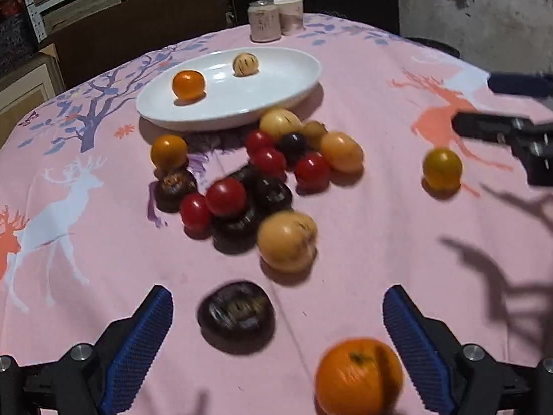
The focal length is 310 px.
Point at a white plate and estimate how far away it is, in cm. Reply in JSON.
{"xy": [282, 100], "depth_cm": 31.7}
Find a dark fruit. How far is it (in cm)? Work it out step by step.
Pixel: (237, 315)
Edge pixels: (198, 311), (274, 311)
Span in pixels = 274 - 198 = 76 px
Physical span ≈ 4.6 cm
Depth = focal length × physical span / span in pixels = 310 × 4.6 / 76 = 18.8 cm
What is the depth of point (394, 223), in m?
0.231
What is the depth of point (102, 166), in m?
0.340
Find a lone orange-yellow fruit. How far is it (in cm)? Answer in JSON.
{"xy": [442, 167], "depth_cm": 23.4}
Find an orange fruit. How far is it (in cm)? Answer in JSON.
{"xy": [187, 85], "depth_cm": 38.6}
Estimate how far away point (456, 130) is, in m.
0.163
